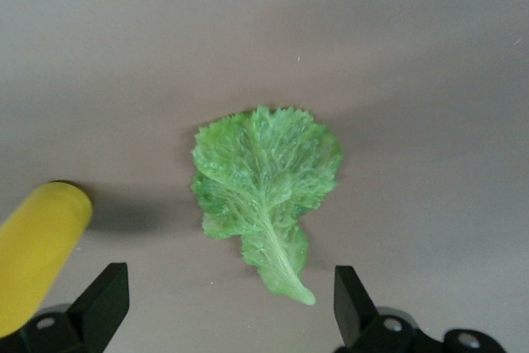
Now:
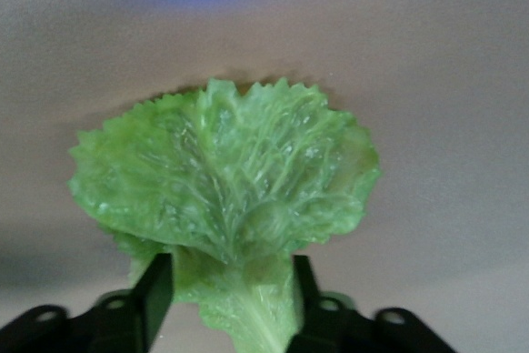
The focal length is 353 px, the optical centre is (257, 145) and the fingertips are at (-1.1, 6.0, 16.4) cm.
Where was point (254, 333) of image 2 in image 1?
[275, 261]
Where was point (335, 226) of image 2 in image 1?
[319, 187]
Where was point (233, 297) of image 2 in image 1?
[262, 233]
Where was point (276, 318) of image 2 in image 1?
[288, 254]
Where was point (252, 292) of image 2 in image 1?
[274, 228]
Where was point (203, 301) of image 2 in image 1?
[244, 236]
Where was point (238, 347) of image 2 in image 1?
[264, 272]
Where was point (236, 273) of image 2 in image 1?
[265, 212]
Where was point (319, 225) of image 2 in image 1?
[311, 185]
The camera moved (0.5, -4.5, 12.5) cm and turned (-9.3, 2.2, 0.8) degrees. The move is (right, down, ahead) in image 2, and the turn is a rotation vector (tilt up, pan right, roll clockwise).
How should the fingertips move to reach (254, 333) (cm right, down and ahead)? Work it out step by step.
In image 1: (275, 261)
Lens distortion: small
With the camera's turn undone = (275, 261) rotated by (9.3, -2.2, -0.8) degrees = (262, 200)
Disparity in y = 200 − 333 = -133 px
Pixels from centre = 200 − 145 = 55 px
Depth = (focal length × move down − pixels from centre × move ahead) ÷ disparity = (353 × (-4.5) − 55 × 12.5) ÷ (-133) = (-1588.5 − 687.5) ÷ (-133) = -2276 ÷ (-133) = 17.1 cm
Right of the camera = (x − centre x) × depth ÷ focal length = (254 − 257) × 17.1 ÷ 353 = -0.1 cm
Down from the camera = (y − centre y) × depth ÷ focal length = (333 − 145) × 17.1 ÷ 353 = 9.1 cm
From the fingertips = (right, down, depth) − fingertips = (-0.1, 9.1, 17.1) − (-1.1, 6.0, 16.4) = (1.0, 3.1, 0.7) cm
Is that point where the fingertips would close? no
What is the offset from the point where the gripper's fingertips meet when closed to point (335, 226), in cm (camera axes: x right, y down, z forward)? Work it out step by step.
In image 1: (319, 187)
Lens distortion: small
With the camera's turn undone = (319, 187) rotated by (9.3, -2.2, -0.8) degrees = (305, 129)
Disparity in y = 129 − 226 = -97 px
Pixels from centre = 129 − 145 = -16 px
Depth = (focal length × move down − pixels from centre × move ahead) ÷ disparity = (353 × (-4.5) − (-16) × 12.5) ÷ (-97) = (-1588.5 − (-200)) ÷ (-97) = -1388.5 ÷ (-97) = 14.3 cm
Right of the camera = (x − centre x) × depth ÷ focal length = (335 − 257) × 14.3 ÷ 353 = 3.2 cm
Down from the camera = (y − centre y) × depth ÷ focal length = (226 − 145) × 14.3 ÷ 353 = 3.3 cm
From the fingertips = (right, down, depth) − fingertips = (3.2, 3.3, 14.3) − (-1.1, 6.0, 16.4) = (4.3, -2.7, -2.1) cm
Is that point where the fingertips would close? no
